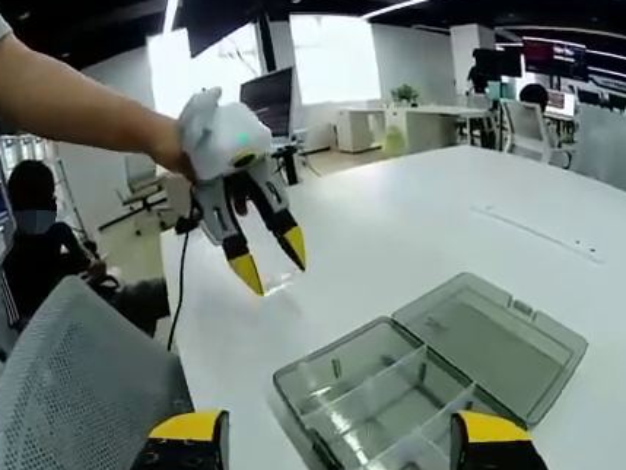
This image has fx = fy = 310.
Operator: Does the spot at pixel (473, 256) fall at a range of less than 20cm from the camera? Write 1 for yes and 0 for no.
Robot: 0
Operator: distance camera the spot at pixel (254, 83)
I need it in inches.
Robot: Around 38.0in.
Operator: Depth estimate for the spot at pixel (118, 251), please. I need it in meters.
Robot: It's 2.911m away.
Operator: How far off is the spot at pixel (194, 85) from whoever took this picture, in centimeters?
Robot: About 369.2cm from the camera.
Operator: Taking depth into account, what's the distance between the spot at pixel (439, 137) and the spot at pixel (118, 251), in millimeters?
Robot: I get 4225mm.
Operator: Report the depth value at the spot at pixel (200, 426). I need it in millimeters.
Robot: Roughly 86mm.
